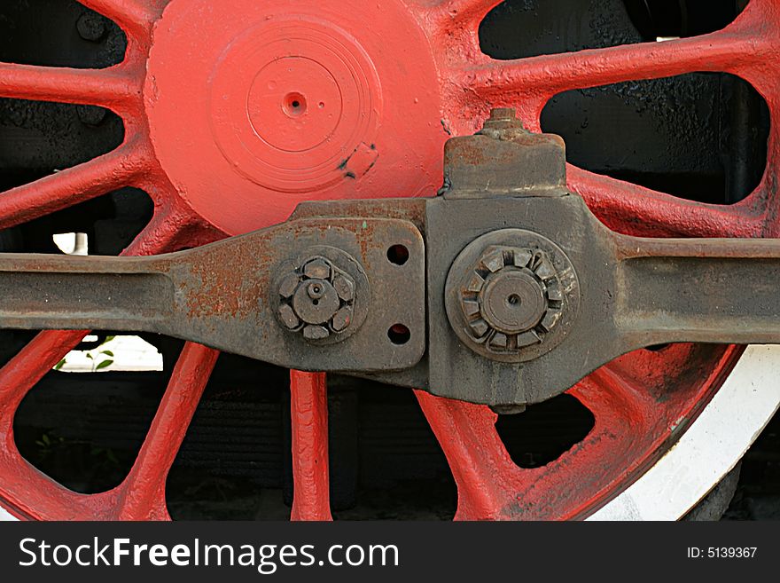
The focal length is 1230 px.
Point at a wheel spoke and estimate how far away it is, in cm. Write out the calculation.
Pixel: (604, 66)
Opposite edges: (458, 85), (761, 45)
Size in pixels = √((761 − 458)² + (85 − 45)²) = 306 px
Real size ≈ 39.7 cm
Depth = focal length × real size / size in pixels = 1230 × 39.7 / 306 = 159.6 cm
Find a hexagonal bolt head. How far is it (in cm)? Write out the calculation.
Pixel: (316, 299)
Opposite edges: (312, 341), (321, 256)
Size in pixels = √((321 − 312)² + (341 − 256)²) = 85 px
Real size ≈ 9.9 cm
Depth = focal length × real size / size in pixels = 1230 × 9.9 / 85 = 143.3 cm
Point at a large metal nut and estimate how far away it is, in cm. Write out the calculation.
Pixel: (511, 298)
Opposite edges: (489, 351), (532, 248)
Size in pixels = √((532 − 489)² + (351 − 248)²) = 112 px
Real size ≈ 12.8 cm
Depth = focal length × real size / size in pixels = 1230 × 12.8 / 112 = 140.6 cm
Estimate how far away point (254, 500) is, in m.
2.351
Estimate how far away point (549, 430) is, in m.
2.126
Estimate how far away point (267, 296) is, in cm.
147.6
